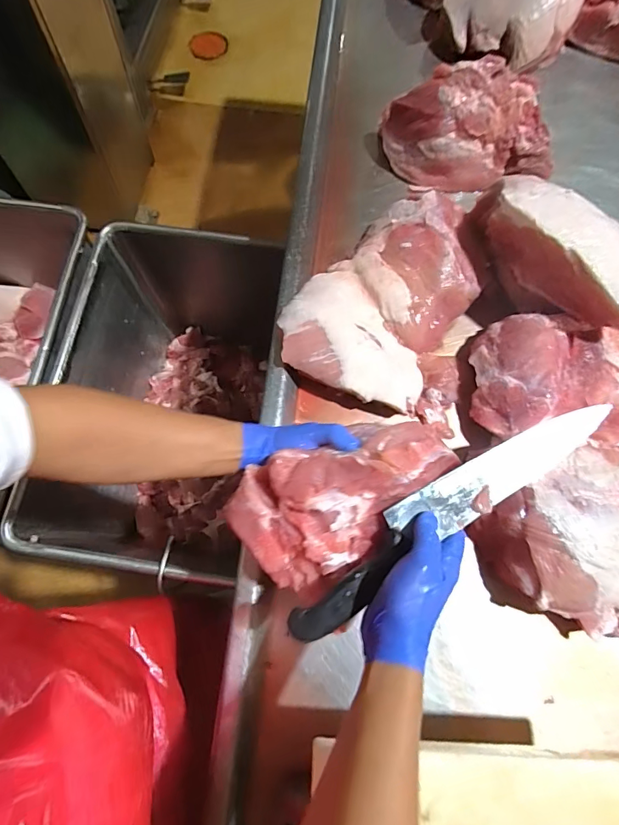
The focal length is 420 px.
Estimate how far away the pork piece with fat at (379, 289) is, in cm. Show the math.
Edges: (440, 193), (333, 389)
True size across the view ≈ 30.5 cm
Apparent size = sqrt((440 - 333)^2 + (389 - 193)^2) = 223 px
Depth = focal length * true size / apparent size = 420 * 30.5 / 223 = 57.4 cm
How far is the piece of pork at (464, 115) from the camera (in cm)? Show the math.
Edges: (377, 132), (549, 133)
True size across the view ≈ 26.3 cm
Apparent size = sqrt((549 - 377)^2 + (133 - 132)^2) = 172 px
Depth = focal length * true size / apparent size = 420 * 26.3 / 172 = 64.2 cm
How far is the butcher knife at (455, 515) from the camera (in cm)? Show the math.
Edges: (290, 635), (602, 405)
True size across the view ≈ 37.0 cm
Apparent size = sqrt((602 - 290)^2 + (635 - 405)^2) = 388 px
Depth = focal length * true size / apparent size = 420 * 37.0 / 388 = 40.1 cm
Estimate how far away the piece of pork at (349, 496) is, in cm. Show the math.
Edges: (258, 564), (429, 427)
True size across the view ≈ 21.5 cm
Apparent size = sqrt((429 - 258)^2 + (564 - 427)^2) = 219 px
Depth = focal length * true size / apparent size = 420 * 21.5 / 219 = 41.2 cm
